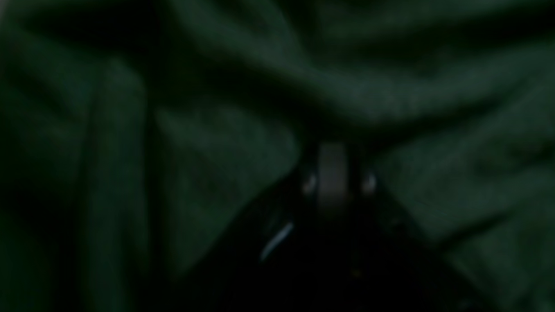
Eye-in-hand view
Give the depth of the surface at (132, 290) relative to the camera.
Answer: 4 in
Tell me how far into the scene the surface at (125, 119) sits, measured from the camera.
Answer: 5 in
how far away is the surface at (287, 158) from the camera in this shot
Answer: 5 in
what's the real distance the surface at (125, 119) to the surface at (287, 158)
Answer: 2 in
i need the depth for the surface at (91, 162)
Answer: 5 in
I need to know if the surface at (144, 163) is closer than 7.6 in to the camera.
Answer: yes
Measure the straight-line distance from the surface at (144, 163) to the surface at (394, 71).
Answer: 3 in
